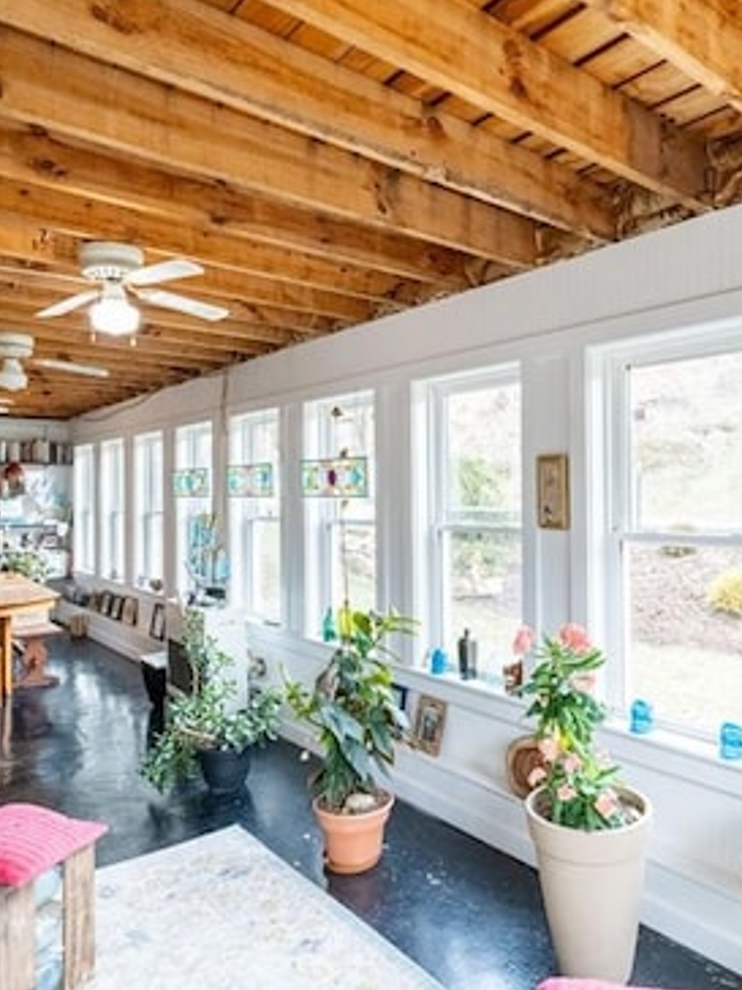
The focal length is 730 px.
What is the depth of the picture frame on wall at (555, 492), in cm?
293.8
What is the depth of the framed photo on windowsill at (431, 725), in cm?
350.7
